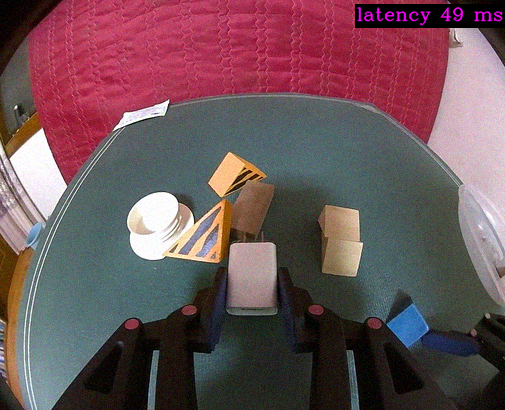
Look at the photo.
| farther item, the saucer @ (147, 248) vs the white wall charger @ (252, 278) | the saucer |
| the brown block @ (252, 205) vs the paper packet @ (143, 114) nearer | the brown block |
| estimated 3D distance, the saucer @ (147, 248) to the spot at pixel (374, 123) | 48.7 cm |
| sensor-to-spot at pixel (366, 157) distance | 25.6 cm |
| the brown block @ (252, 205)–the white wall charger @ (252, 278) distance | 7.2 cm |
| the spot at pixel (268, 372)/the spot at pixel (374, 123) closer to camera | the spot at pixel (268, 372) |
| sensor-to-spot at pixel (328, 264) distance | 13.4 cm |
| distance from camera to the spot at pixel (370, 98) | 53.7 cm |
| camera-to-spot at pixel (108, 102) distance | 42.5 cm |
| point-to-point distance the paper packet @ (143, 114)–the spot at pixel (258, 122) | 31.3 cm |
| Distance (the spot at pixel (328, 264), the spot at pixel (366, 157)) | 20.6 cm |
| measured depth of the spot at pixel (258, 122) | 32.7 cm |
